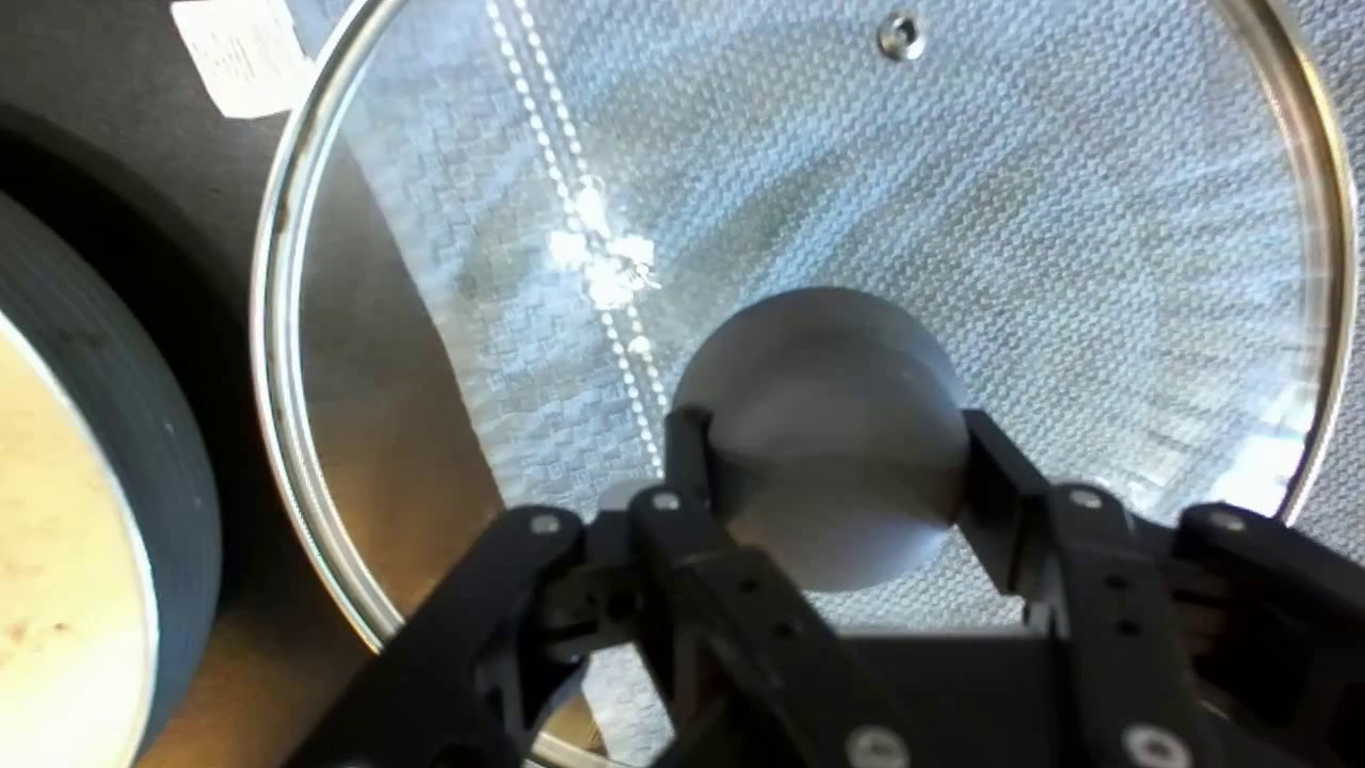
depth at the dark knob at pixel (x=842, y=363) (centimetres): 14.7
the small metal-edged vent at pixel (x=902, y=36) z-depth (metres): 0.242
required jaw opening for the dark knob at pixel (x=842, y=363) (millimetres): 53
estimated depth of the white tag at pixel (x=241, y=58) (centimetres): 23.6
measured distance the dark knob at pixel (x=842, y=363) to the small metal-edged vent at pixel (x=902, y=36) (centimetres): 14.5
